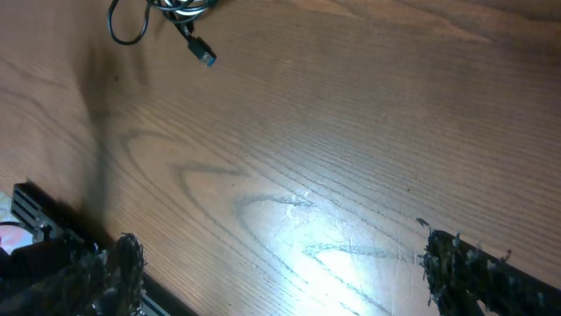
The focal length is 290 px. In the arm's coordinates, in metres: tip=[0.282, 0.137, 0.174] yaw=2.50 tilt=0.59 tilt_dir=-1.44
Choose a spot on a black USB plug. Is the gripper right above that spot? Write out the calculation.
Black USB plug: at (197, 46)
Going straight down, the gripper lands at: (364, 191)
Error right in the image ≈ -0.188 m
Error up in the image ≈ 0.158 m
Image right, in the arm's axes = (cos(yaw), sin(yaw)) = (cos(2.50), sin(2.50)) = (-0.801, 0.598)
Image up, in the arm's axes = (-sin(yaw), cos(yaw)) = (-0.598, -0.801)
Move = error right × image right + error up × image up = -0.188 × (-0.801, 0.598) + 0.158 × (-0.598, -0.801) = (0.056, -0.239) m
Target = tip + move = (0.282, 0.137) + (0.056, -0.239) = (0.338, -0.102) m
Distance to move = √(0.056² + (-0.239)²) = 0.245 m
Lined up (within 0.02 m)? 0.245 ≥ 0.02, so no
